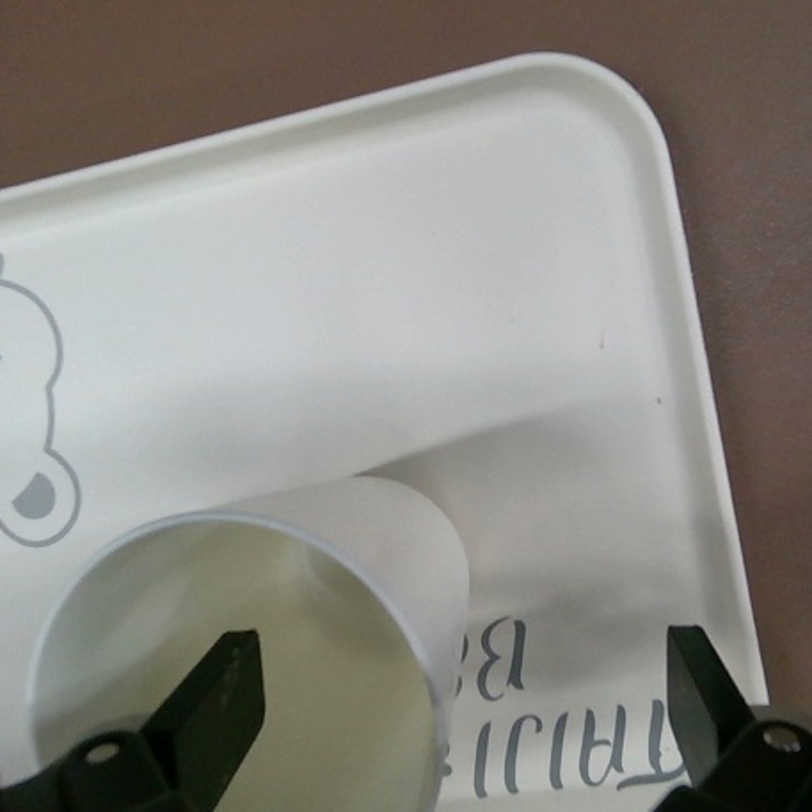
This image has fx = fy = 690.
To hold on to the cup at (x=151, y=608) for as long as possible while panning, which way should the camera go, right or left? Left
Which side of the frame, left or right, holds the cup at (x=151, y=608)? Left
